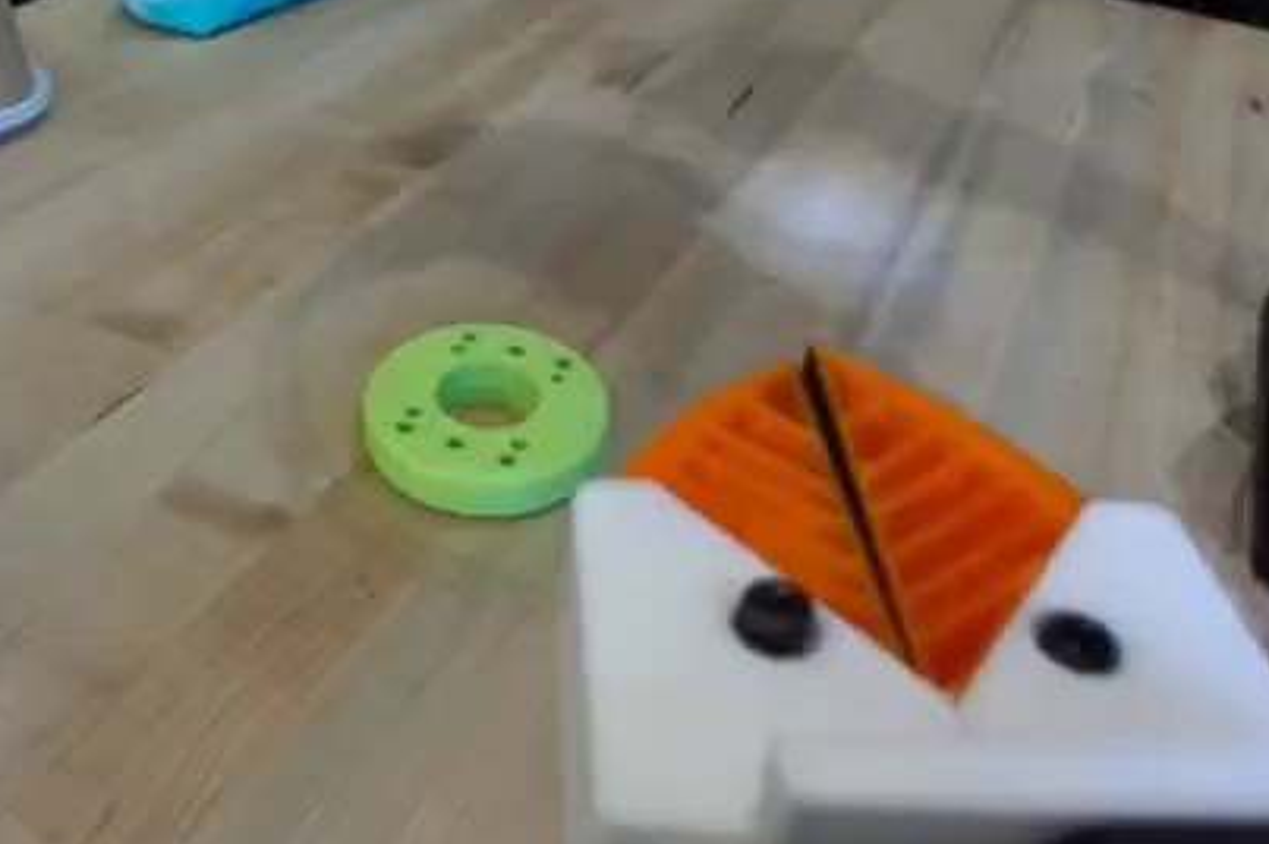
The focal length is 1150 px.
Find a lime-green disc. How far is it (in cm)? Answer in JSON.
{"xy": [486, 398], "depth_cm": 43.1}
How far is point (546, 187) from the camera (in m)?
0.57
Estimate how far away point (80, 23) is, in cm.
68.9
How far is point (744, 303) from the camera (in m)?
0.50
